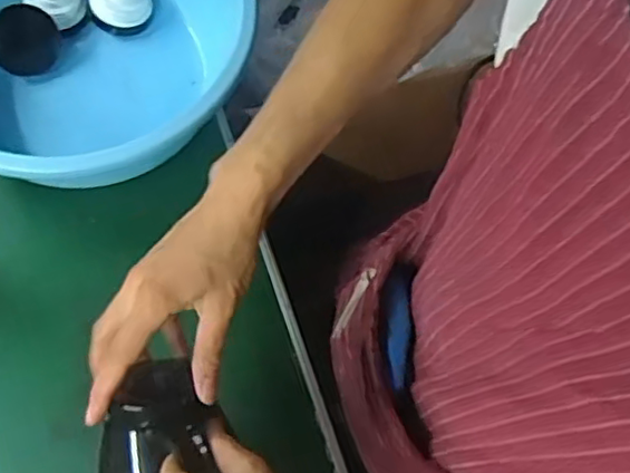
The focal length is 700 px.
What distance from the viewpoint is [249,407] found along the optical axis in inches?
27.17

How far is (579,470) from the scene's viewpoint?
35.0 centimetres

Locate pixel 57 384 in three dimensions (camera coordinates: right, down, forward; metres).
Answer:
(-0.248, 0.141, 0.666)

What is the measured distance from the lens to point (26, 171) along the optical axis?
0.59 metres

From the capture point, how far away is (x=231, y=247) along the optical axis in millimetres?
457

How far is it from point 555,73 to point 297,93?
0.650ft

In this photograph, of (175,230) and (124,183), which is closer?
(175,230)

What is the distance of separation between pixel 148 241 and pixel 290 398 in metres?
0.21

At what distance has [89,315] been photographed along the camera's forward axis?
69.2 centimetres

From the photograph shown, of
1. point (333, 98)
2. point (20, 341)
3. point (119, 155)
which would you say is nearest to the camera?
point (333, 98)

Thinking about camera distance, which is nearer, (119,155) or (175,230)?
(175,230)

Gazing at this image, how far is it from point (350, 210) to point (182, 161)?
0.38m

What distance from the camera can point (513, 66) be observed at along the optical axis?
0.34 meters

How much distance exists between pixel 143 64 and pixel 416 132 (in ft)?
1.43

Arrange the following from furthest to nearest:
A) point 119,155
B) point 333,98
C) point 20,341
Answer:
point 20,341 → point 119,155 → point 333,98

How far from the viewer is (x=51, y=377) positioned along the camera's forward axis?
665mm

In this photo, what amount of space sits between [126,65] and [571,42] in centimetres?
61.6

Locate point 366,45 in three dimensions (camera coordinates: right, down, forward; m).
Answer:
(0.032, -0.121, 0.440)

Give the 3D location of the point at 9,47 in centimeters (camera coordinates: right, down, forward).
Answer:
(-34.7, -21.5, 76.4)

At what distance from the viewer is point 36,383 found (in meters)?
0.66

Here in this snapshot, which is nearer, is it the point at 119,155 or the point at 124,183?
the point at 119,155

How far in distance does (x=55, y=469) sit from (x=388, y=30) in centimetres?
49.5

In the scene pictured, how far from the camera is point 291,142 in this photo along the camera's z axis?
0.45m
